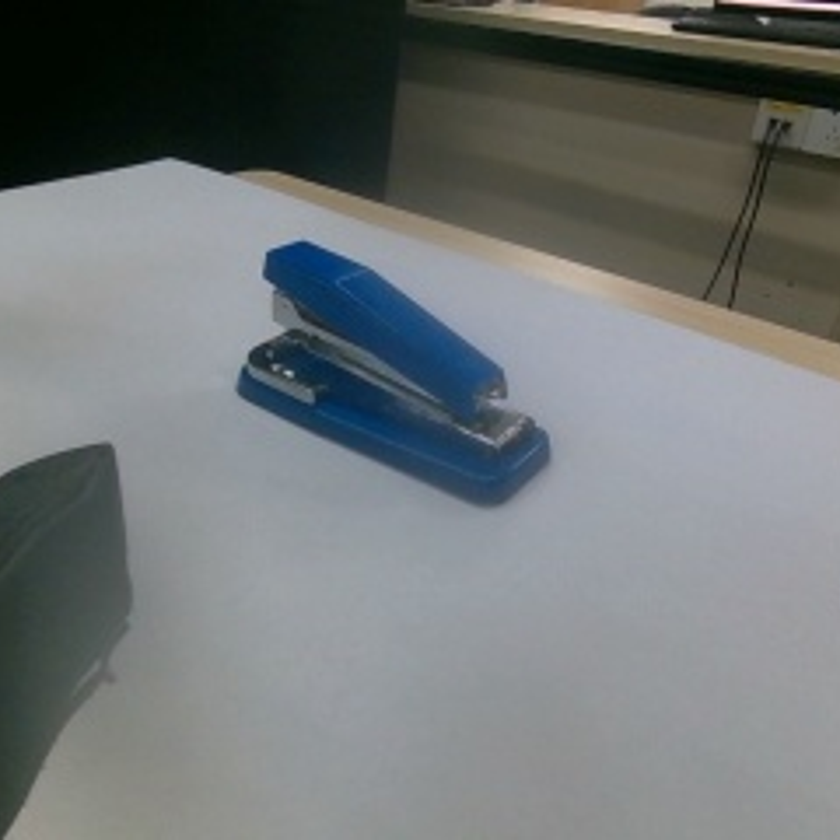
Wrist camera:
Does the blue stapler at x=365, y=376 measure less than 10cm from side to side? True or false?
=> true
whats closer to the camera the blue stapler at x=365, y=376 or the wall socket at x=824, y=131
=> the blue stapler
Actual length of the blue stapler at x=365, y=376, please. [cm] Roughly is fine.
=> 13cm
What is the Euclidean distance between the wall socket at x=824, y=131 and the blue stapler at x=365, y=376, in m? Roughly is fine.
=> 1.27m
